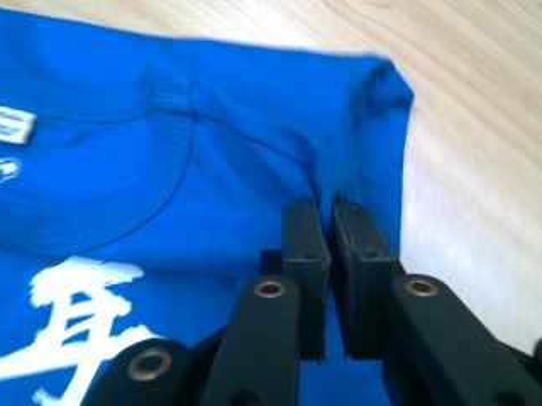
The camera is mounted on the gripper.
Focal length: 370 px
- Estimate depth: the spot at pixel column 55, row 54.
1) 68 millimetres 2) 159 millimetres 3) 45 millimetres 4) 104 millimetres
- 2)
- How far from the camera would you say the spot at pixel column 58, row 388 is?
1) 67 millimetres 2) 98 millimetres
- 2)
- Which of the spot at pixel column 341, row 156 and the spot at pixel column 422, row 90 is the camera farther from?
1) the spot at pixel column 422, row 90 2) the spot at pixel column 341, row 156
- 1)
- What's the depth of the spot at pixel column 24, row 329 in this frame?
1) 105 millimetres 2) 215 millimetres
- 1)
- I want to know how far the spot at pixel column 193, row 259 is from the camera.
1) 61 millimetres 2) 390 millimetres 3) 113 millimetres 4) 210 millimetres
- 3)
